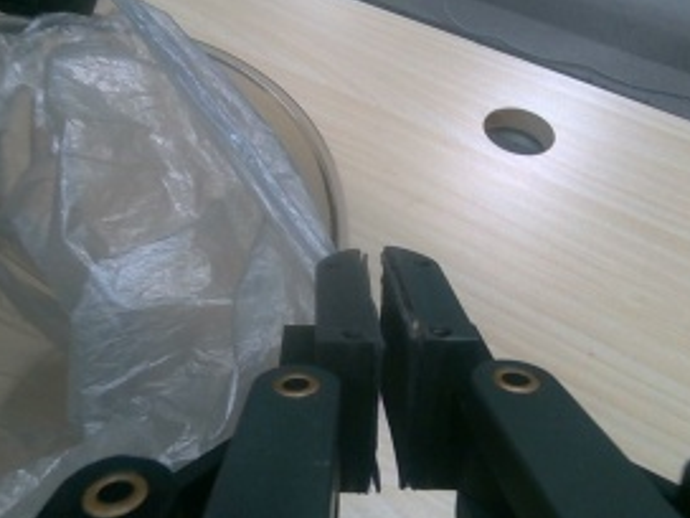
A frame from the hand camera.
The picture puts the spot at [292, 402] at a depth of 0.067m.
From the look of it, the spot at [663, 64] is 1.646m from the camera.
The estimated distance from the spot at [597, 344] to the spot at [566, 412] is 0.258m.
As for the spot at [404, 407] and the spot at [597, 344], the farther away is the spot at [597, 344].
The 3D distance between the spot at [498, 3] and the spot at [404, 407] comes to 1.964m.
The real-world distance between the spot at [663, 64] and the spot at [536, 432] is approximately 1.921m.
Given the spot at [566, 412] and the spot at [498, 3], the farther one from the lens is the spot at [498, 3].
